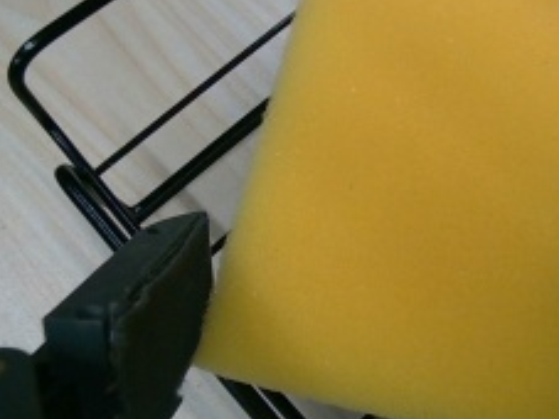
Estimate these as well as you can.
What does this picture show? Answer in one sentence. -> A dark gripper finger is next to a yellow sponge that lies over a black wire rack on a light wooden surface.
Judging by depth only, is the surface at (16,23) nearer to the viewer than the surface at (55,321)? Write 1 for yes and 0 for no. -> 0
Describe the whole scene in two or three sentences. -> A large yellow foam sponge fills much of the right side of the view, lying over a black wire rack. A dark gripper finger reaches in from the lower left, close to the sponge's edge. Beneath them is a pale surface with a wood grain.
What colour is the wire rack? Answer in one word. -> Black
